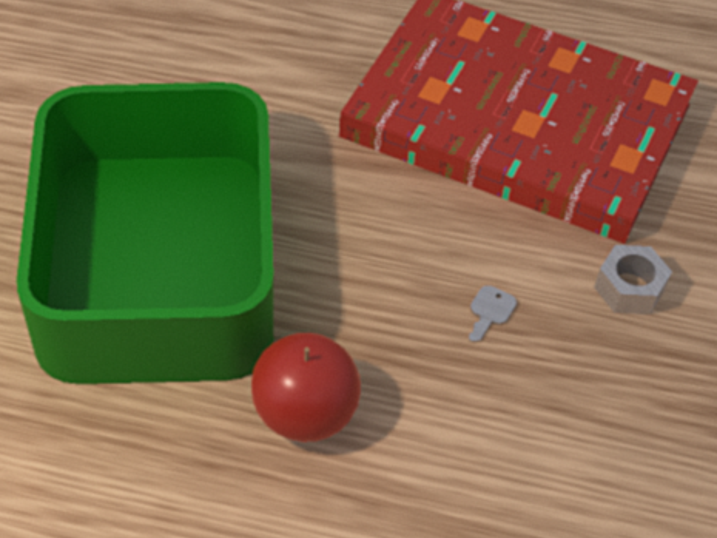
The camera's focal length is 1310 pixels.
Give an estimate of the distance between the book at (520, 113) and the key at (491, 310). No need to be exact.
155 millimeters
the camera and the surface at (227, 242) more than 1000 millimeters apart? Yes or no?
No
For this image, determine the depth of the nut at (636, 265). No need to be exact.
846 millimeters
depth of the bin at (148, 233)
No need to be exact.
852 millimeters
How far away from the viewer does the key at (491, 310) sit? No need to be exact.
827 millimeters
What depth would a depth sensor at the camera report for the surface at (370, 76)? No need to be exact.
919 millimeters
